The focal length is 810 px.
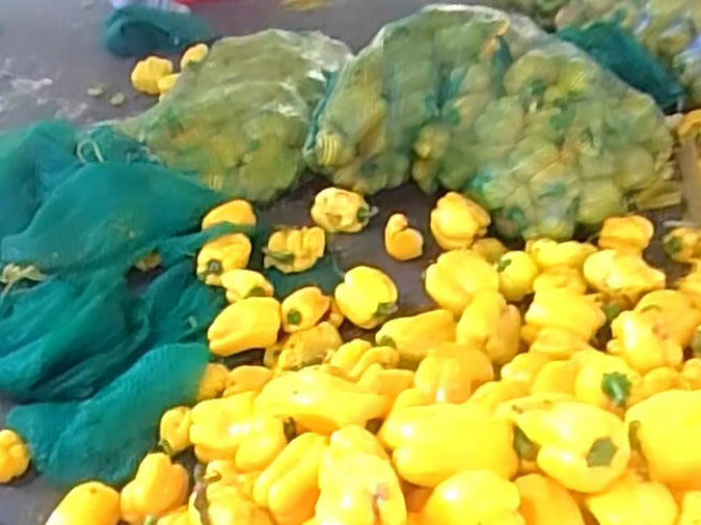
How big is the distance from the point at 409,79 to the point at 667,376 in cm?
81.4

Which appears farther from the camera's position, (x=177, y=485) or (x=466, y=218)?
(x=466, y=218)

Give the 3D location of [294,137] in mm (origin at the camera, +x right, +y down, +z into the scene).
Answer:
(-116, -258, 1658)

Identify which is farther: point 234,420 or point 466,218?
point 466,218

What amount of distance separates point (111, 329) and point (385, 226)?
1.645ft

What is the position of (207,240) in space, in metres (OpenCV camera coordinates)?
(-0.248, -0.039, 1.388)

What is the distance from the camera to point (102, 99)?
7.305ft

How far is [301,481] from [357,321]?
17.57 inches

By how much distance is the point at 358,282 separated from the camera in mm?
1312

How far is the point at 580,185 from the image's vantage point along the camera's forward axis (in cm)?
139.4

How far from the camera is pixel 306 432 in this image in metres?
0.906

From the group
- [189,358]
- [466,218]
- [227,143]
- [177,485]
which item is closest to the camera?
[177,485]

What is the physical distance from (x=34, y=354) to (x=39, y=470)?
0.670 feet

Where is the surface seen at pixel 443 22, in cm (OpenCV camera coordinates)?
(17.2, -44.4, 149.6)

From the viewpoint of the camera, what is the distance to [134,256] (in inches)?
56.23

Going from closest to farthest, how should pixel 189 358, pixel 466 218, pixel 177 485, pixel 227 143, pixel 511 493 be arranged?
1. pixel 511 493
2. pixel 177 485
3. pixel 189 358
4. pixel 466 218
5. pixel 227 143

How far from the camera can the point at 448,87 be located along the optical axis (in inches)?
55.91

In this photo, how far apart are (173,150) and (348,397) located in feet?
2.885

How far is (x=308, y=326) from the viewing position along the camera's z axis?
1.217 meters

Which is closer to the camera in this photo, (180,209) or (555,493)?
(555,493)

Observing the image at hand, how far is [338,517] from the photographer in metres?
0.715

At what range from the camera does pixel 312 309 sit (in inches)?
48.33

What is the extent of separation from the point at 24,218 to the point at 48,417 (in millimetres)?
628
